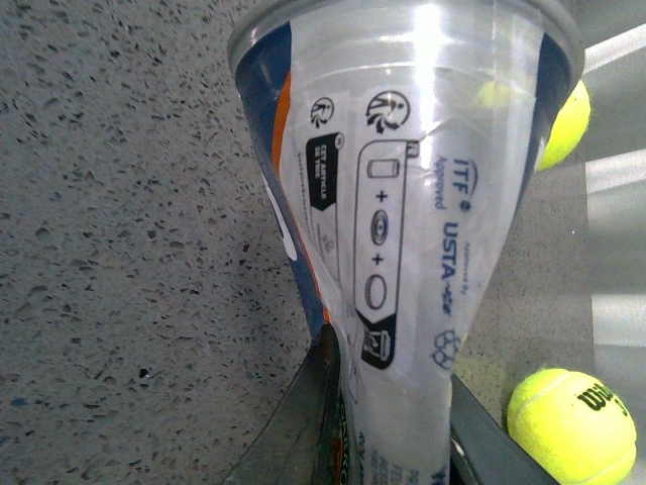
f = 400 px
Measured from the camera, the farther of the surface at [621, 107] and the surface at [308, 202] is the surface at [621, 107].
The range from the camera to the surface at [40, 301] is 4 inches.
From where the picture was taken, the surface at [272, 388] is about 6 inches away.
The extra depth of the surface at [597, 203] over the surface at [568, 134] is 7 inches.
